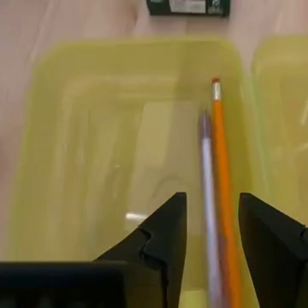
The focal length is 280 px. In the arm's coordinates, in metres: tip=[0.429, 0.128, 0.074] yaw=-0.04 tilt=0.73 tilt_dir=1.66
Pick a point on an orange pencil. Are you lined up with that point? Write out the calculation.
Orange pencil: pixel (222, 171)
Where the gripper would land if it went straight down: (219, 226)
Gap right in the image ≈ 0.004 m
Gap up in the image ≈ 0.037 m
Image right, in the arm's axes = (cos(yaw), sin(yaw)) = (cos(-0.04), sin(-0.04)) = (0.999, -0.040)
Image up, in the arm's axes = (-sin(yaw), cos(yaw)) = (0.040, 0.999)
Move = gap right × image right + gap up × image up = 0.004 × (0.999, -0.040) + 0.037 × (0.040, 0.999) = (0.005, 0.037) m
Goal = tip + move = (0.429, 0.128) + (0.005, 0.037) = (0.434, 0.165) m
Distance to move = √(0.005² + 0.037²) = 0.037 m
Lined up (within 0.02 m)? 0.037 ≥ 0.02, so no
